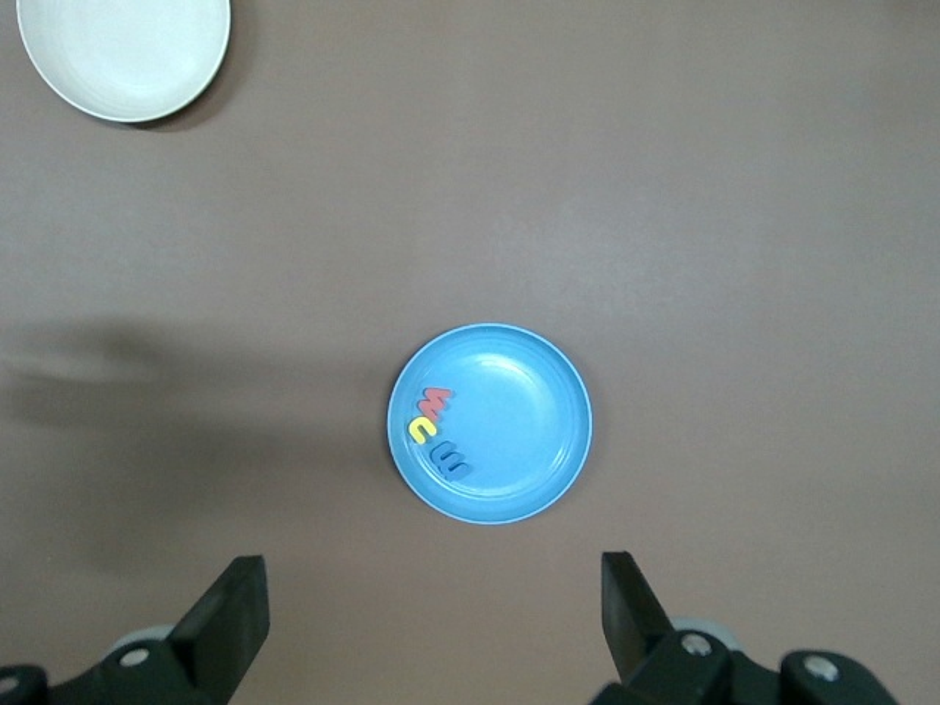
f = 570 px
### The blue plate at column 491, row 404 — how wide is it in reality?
19.7 centimetres.

